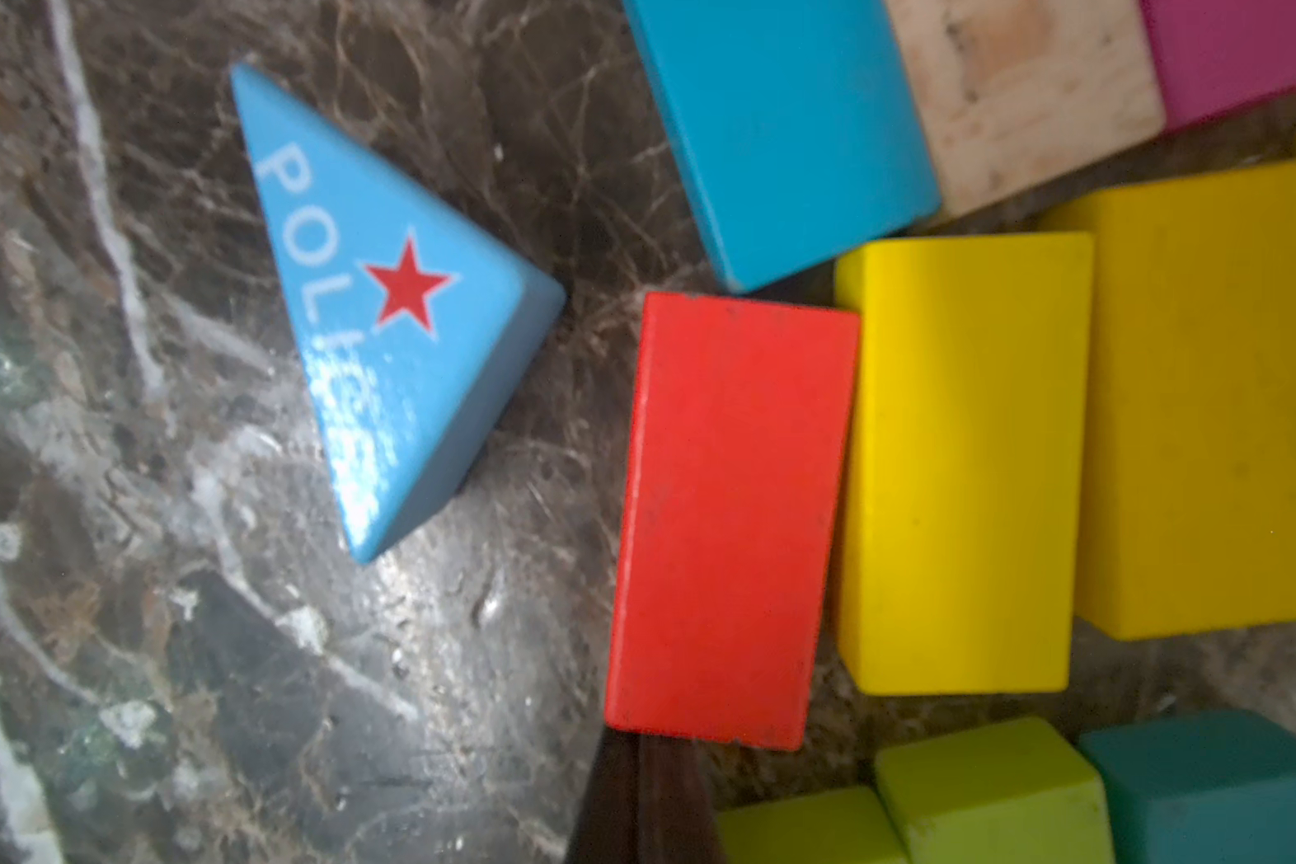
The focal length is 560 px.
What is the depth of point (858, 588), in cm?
7.9
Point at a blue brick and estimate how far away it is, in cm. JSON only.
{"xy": [771, 94], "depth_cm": 7.2}
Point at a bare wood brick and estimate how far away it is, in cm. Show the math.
Position in the image: (1018, 61)
Opposite edges: (907, 75), (1140, 13)
Size in pixels = sqrt((1140 - 907)**2 + (75 - 13)**2) = 241 px
Actual size ~ 2.9 cm
Distance from the camera = focal length * actual size / size in pixels = 560 * 2.9 / 241 = 6.7 cm
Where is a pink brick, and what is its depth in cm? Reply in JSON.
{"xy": [1257, 7], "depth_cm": 6.8}
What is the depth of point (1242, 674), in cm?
9.4
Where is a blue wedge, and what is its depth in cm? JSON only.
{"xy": [383, 300], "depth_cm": 6.3}
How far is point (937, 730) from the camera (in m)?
0.097
